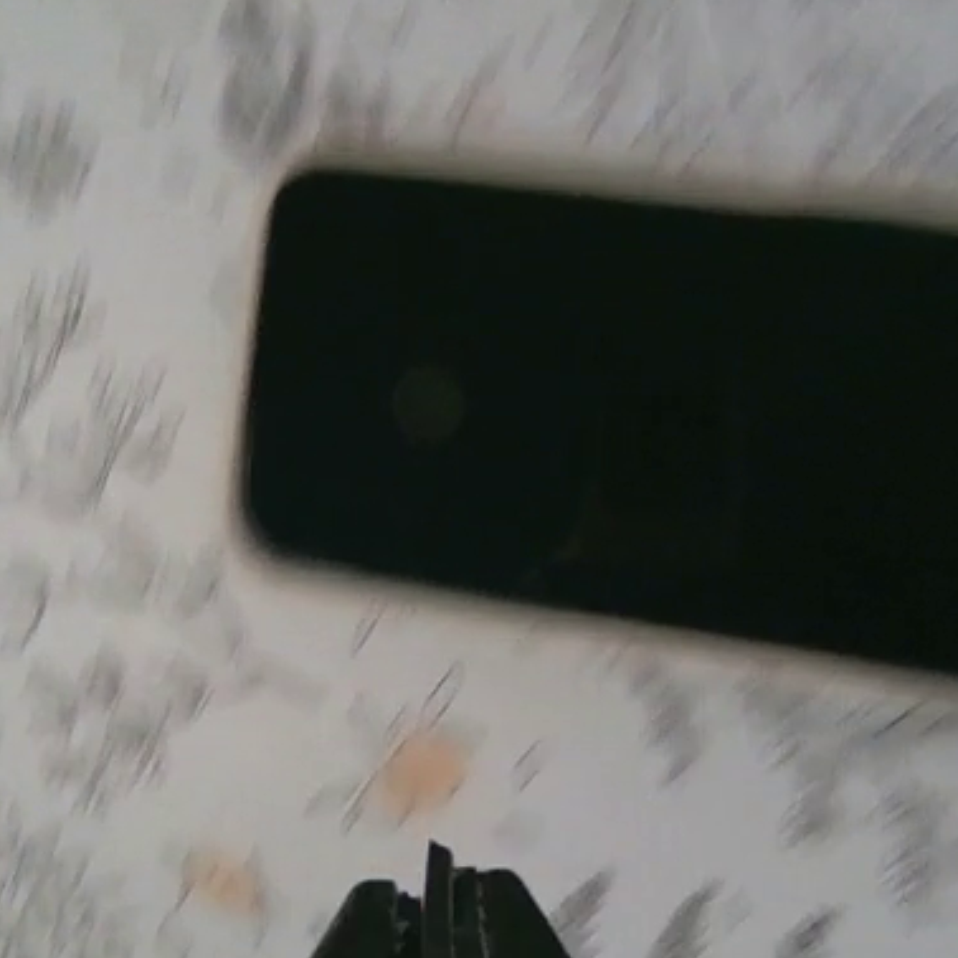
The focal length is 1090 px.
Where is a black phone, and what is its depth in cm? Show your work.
Location: (809, 429)
Edges: (694, 628), (757, 215)
Size in the image = √((757 - 694)² + (628 - 215)²) = 418 px
True size ≈ 6.8 cm
Distance from the camera = focal length × true size / size in the image = 1090 × 6.8 / 418 = 17.7 cm
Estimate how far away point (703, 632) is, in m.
0.18
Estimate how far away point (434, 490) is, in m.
0.19
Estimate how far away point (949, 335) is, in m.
0.17
